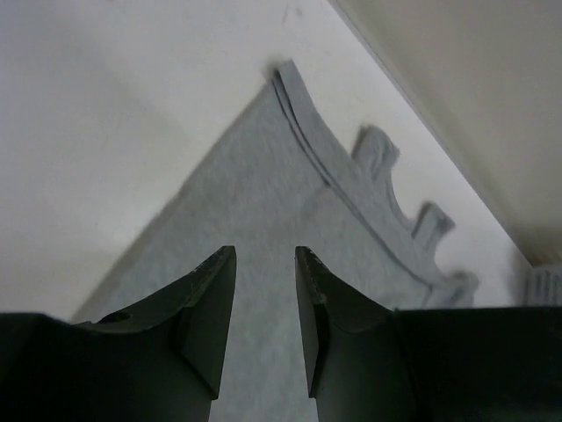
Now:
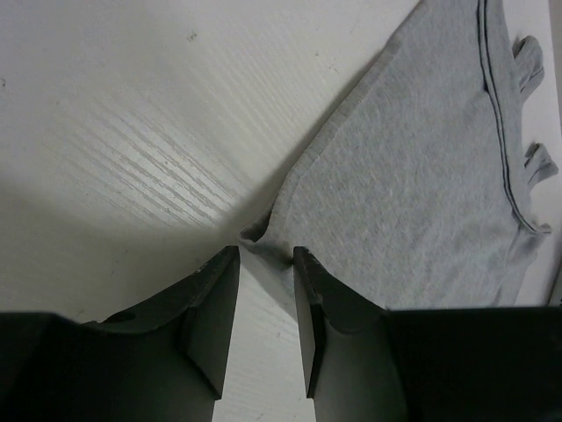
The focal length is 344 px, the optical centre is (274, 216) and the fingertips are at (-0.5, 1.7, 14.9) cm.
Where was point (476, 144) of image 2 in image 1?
[324, 235]
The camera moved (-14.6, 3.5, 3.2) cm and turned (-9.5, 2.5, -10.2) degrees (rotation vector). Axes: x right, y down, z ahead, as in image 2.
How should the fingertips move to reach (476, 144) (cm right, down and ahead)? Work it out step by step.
Same point in image 1: (324, 235)
Lens distortion: small
Without the rotation = (324, 235) rotated by (9.5, -2.5, 10.2) degrees = (310, 185)
Disparity in x = 310 - 476 = -166 px
Pixels from centre = 310 - 274 = 36 px
Depth = (focal length * move right - pixels from centre * move ahead) / disparity = (344 * (-14.6) - 36 * 3.2) / (-166) = (-5022.4 - 115.2) / (-166) = -5137.6 / (-166) = 30.9 cm
Right of the camera ~ 18.4 cm
Down from the camera ~ -6.5 cm
Offset = (right, down, depth) - fingertips = (18.4, -6.5, 30.9) - (-0.5, 1.7, 14.9) = (18.9, -8.2, 16.0) cm
If I closed now, would that point be between the fingertips? no
